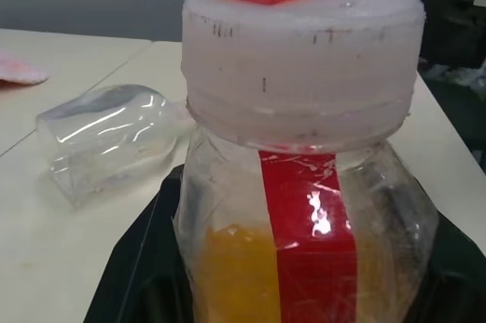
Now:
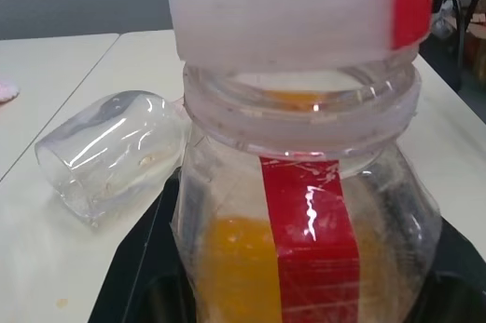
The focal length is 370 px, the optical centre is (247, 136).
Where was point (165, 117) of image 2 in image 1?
[162, 116]
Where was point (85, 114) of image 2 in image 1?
[89, 100]
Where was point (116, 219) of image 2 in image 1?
[98, 202]
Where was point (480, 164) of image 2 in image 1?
[471, 213]
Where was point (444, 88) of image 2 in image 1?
[454, 135]
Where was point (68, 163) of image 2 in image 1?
[60, 140]
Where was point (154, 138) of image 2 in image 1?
[149, 132]
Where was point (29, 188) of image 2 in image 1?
[30, 162]
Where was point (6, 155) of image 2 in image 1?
[19, 130]
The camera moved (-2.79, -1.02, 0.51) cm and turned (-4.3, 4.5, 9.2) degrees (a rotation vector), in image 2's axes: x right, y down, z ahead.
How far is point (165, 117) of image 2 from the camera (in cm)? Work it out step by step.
Match in image 1: (162, 116)
Lens distortion: small
With the camera's turn undone = (162, 116) rotated by (4.3, -4.5, -9.2) degrees = (126, 104)
Disparity in x = 126 - 165 = -39 px
Pixels from centre = 126 - 247 = -121 px
Depth = (focal length × move right - pixels from centre × move ahead) / disparity = (370 × (-2.79) - (-121) × 0.51) / (-39) = (-1032.3 - (-61.71)) / (-39) = -970.59 / (-39) = 24.9 cm
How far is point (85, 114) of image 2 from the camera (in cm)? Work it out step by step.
Match in image 1: (89, 100)
Lens distortion: small
With the camera's turn undone = (89, 100) rotated by (4.3, -4.5, -9.2) degrees = (46, 99)
Disparity in x = 46 - 85 = -39 px
Pixels from centre = 46 - 247 = -201 px
Depth = (focal length × move right - pixels from centre × move ahead) / disparity = (370 × (-2.79) - (-201) × 0.51) / (-39) = (-1032.3 - (-102.51)) / (-39) = -929.79 / (-39) = 23.8 cm
